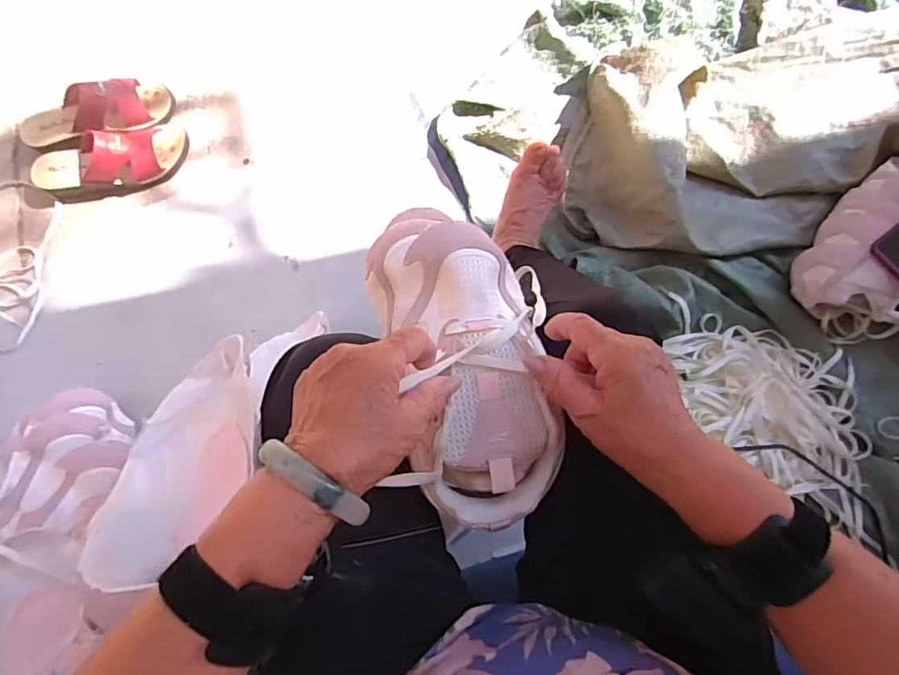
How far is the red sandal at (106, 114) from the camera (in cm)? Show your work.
Opposite edges: (16, 129), (172, 93)
Physical size ~ 24.9 cm
Size in the image = sqrt((172 - 16)**2 + (129 - 93)**2) = 160 px
Focal length ~ 550 px
Distance from the camera = focal length * physical size / size in the image = 550 * 24.9 / 160 = 85.6 cm
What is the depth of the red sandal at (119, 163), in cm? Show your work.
Opposite edges: (29, 176), (189, 151)
Physical size ~ 24.6 cm
Size in the image = sqrt((189 - 29)**2 + (176 - 151)**2) = 162 px
Distance from the camera = focal length * physical size / size in the image = 550 * 24.6 / 162 = 83.5 cm
